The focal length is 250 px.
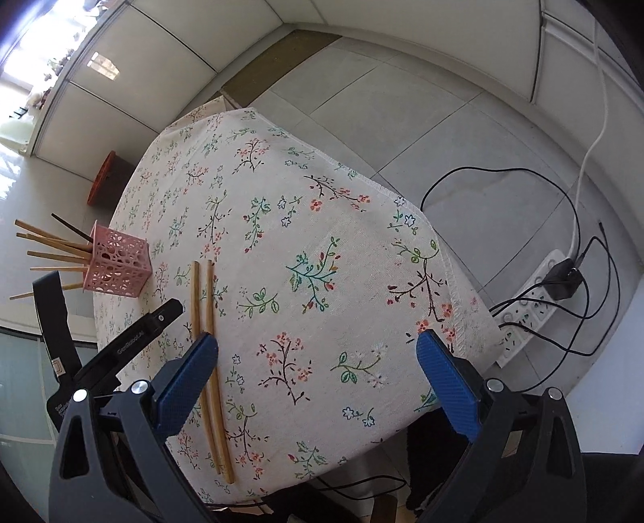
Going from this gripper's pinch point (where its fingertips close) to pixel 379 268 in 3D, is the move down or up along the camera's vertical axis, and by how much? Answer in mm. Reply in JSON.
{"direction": "up", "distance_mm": 35}

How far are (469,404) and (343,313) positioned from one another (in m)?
0.110

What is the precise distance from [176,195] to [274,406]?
30.7 centimetres

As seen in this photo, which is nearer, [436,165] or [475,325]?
[475,325]

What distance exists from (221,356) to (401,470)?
0.406 metres

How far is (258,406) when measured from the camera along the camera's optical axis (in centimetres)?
17.9

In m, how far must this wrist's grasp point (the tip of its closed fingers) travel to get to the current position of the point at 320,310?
0.044

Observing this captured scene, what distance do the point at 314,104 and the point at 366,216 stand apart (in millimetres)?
586

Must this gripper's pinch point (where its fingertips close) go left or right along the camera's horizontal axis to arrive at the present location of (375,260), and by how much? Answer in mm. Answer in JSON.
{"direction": "right", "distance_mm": 37}

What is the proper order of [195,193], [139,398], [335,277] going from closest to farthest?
[139,398], [335,277], [195,193]

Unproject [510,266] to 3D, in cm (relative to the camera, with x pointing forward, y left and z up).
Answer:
(31.8, -31.8, 0.0)

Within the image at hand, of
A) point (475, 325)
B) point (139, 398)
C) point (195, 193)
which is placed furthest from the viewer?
point (195, 193)

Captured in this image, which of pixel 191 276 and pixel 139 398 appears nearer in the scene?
pixel 139 398

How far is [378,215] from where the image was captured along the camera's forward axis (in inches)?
7.44

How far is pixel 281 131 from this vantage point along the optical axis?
0.284 metres

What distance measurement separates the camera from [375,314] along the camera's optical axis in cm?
15.5

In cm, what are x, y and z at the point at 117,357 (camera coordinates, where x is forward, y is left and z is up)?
(12.0, 13.8, -6.3)

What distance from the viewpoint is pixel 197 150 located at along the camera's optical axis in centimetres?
31.5

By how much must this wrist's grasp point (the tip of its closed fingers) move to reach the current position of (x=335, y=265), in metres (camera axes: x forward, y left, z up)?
(0.045, -0.011, 0.037)

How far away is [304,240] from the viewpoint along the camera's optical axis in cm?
19.1

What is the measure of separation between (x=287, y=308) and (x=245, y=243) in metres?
0.076

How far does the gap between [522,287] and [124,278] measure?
2.002 feet

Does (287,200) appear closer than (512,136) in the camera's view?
Yes

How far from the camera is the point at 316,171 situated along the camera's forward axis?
0.721 feet

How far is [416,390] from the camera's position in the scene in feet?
0.434

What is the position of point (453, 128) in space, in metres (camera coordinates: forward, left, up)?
(0.405, -0.285, 0.288)

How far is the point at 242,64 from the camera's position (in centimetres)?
85.8
